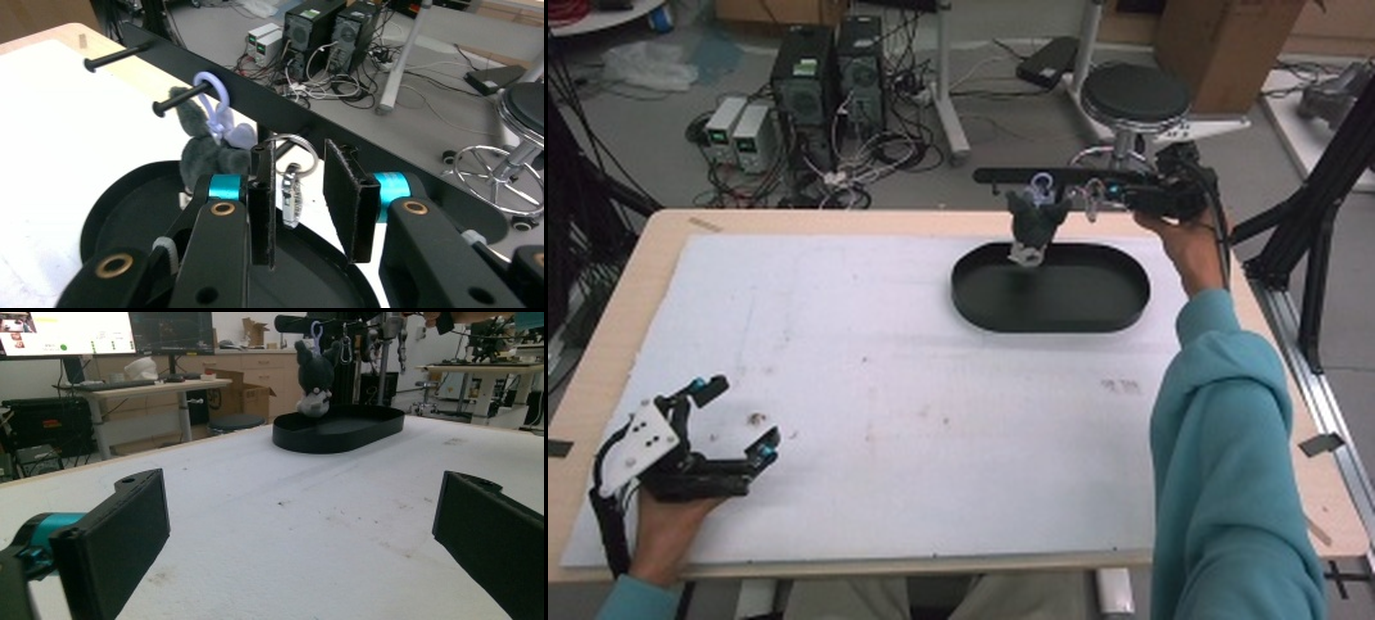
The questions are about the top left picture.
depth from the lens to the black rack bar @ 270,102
approximately 14.8cm
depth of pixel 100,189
approximately 32.3cm
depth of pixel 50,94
approximately 43.0cm
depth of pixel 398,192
approximately 7.7cm
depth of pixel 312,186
approximately 35.2cm
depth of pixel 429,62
approximately 187.2cm
